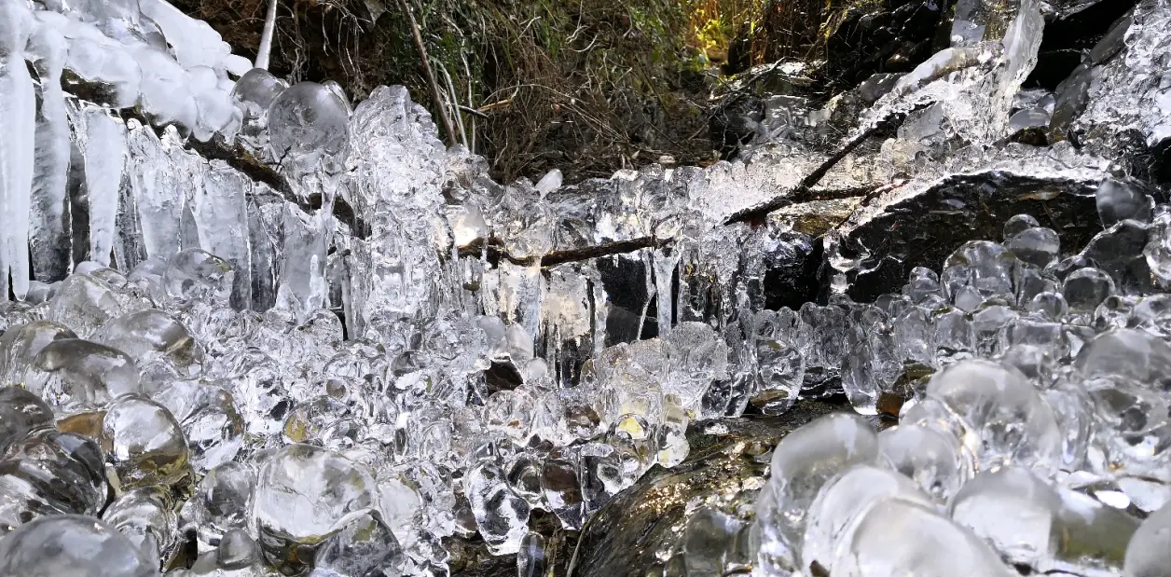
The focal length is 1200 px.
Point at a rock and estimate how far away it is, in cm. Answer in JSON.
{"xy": [959, 218], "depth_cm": 119.7}
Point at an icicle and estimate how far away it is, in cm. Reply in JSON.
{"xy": [49, 160], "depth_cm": 97.9}
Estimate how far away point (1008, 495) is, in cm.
52.5
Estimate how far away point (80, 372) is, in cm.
71.6
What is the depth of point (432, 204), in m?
1.170
